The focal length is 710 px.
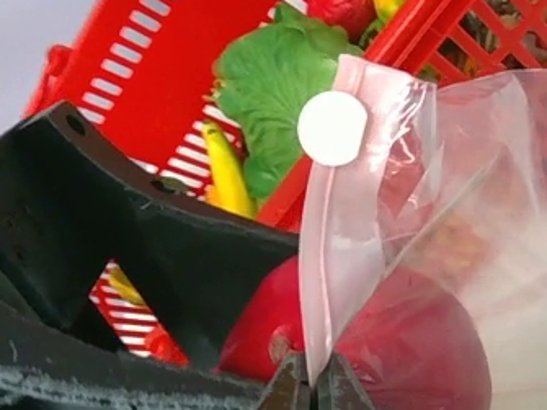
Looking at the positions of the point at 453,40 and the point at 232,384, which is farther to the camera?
the point at 453,40

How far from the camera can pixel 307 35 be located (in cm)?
45.8

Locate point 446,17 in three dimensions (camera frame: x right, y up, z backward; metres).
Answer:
(0.075, 0.081, -0.309)

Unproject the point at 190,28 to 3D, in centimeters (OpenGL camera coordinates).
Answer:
(-7.0, 14.6, -60.4)

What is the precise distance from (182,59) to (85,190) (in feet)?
1.38

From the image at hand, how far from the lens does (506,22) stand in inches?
13.71

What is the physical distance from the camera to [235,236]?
216 millimetres

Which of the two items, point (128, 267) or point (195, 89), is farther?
point (195, 89)

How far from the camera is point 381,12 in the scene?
0.53 metres

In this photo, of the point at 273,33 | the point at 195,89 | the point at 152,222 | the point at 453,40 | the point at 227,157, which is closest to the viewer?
the point at 152,222

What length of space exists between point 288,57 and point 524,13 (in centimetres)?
16.5

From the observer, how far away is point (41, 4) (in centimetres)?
92.1

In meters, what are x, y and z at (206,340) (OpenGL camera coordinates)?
(-0.023, -0.045, -0.231)

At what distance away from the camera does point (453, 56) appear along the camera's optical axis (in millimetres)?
355

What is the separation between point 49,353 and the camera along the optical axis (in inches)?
5.53

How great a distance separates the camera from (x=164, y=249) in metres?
0.22

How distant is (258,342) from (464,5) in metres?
0.20

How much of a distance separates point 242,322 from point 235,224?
0.119ft

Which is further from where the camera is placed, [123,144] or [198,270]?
[123,144]

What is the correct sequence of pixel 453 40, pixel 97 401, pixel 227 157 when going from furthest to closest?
pixel 227 157
pixel 453 40
pixel 97 401

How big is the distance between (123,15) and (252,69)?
0.508 ft

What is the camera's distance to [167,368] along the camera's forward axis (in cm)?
14.8

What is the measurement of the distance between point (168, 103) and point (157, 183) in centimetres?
42.3
